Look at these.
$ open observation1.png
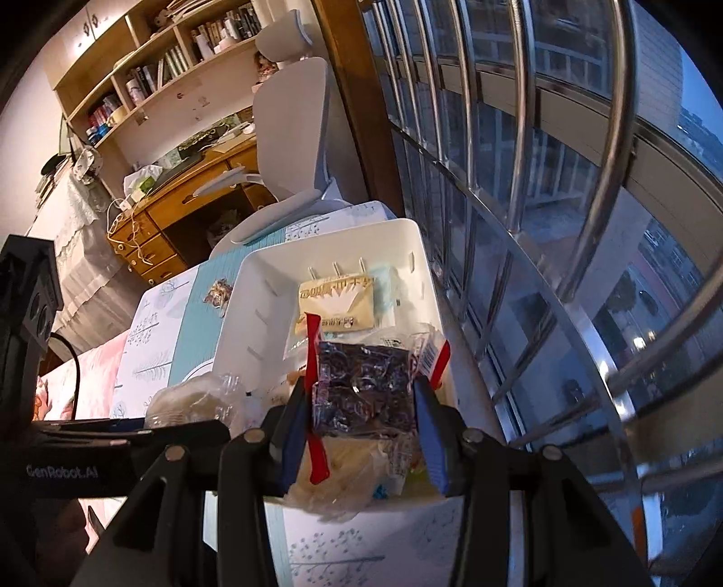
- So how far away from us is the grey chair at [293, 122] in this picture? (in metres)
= 0.626
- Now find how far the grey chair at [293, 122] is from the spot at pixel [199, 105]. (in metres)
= 1.038
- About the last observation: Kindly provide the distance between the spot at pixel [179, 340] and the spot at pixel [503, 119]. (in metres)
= 0.634
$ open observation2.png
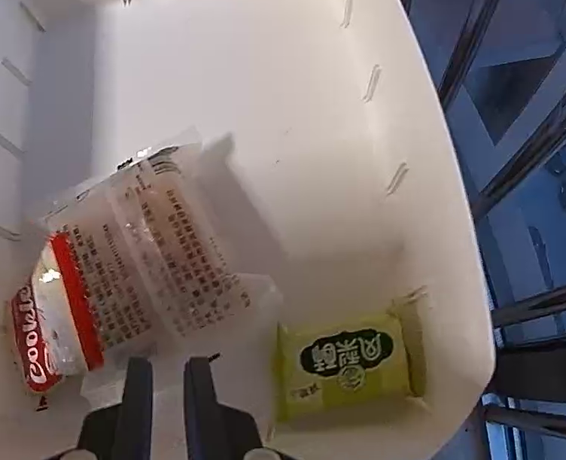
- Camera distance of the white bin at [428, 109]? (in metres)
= 0.181
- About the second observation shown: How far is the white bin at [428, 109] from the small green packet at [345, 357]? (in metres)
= 0.118
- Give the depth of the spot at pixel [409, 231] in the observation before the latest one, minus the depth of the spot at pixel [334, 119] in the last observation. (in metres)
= 0.072
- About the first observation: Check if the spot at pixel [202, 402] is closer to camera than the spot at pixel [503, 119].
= Yes.
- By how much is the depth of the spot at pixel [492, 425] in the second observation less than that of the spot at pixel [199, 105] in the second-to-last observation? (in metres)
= 0.521
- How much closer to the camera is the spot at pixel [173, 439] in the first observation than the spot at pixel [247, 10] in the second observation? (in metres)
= 0.208
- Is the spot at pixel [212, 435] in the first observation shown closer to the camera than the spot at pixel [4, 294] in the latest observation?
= Yes.
